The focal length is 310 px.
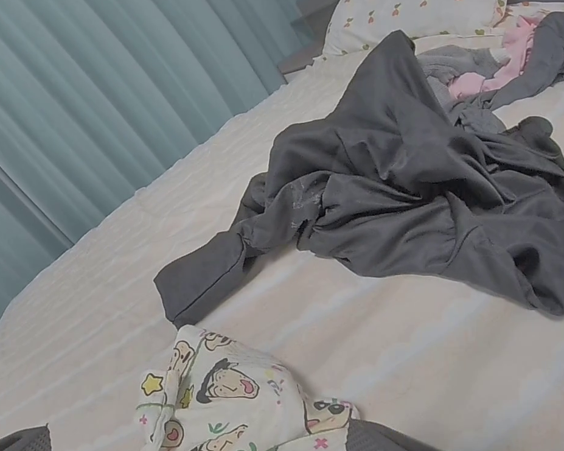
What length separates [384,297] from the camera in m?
0.25

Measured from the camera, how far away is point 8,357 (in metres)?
0.54

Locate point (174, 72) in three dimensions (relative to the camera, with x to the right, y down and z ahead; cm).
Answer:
(-43.4, -68.3, 127.7)

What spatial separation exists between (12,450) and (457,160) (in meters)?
0.29

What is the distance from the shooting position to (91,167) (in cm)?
121.7

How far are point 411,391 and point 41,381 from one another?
1.803ft

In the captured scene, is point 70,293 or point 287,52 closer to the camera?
point 70,293

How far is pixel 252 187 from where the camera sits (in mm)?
376

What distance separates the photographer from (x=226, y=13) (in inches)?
52.49

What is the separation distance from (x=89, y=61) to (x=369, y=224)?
136.7 centimetres

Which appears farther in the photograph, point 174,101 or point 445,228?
point 174,101

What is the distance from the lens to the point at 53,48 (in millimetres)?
1006

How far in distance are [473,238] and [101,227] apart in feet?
3.59

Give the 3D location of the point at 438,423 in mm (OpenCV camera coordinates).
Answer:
(99, 109, 162)

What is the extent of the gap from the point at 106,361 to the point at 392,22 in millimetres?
1053

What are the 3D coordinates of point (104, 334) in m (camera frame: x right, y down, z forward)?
(-0.267, 0.165, 0.411)

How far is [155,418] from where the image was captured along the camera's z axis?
0.667 feet

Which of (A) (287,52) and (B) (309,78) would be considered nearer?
(B) (309,78)

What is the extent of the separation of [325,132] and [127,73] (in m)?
1.25

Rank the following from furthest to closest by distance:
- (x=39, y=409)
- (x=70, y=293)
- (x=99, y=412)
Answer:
(x=70, y=293) → (x=39, y=409) → (x=99, y=412)

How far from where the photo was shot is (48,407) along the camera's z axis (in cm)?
32.1

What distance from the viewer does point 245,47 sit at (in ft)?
4.69

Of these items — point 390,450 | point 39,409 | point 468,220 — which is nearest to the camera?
point 390,450
